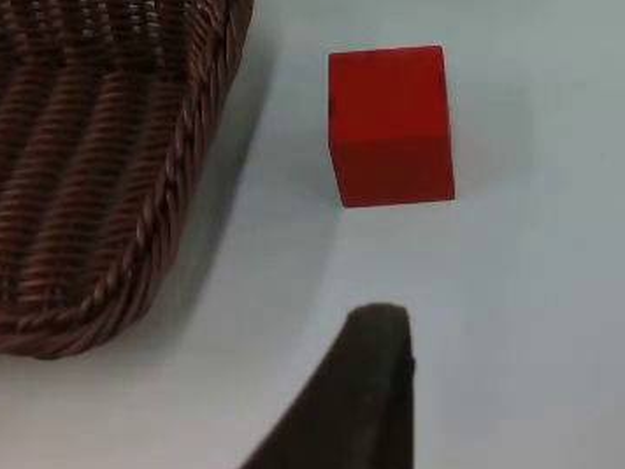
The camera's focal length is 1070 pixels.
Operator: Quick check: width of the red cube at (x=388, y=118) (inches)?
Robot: roughly 1.9 in
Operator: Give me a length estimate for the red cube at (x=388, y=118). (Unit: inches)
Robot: roughly 2.7 in
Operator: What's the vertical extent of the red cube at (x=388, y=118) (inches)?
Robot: roughly 2.0 in
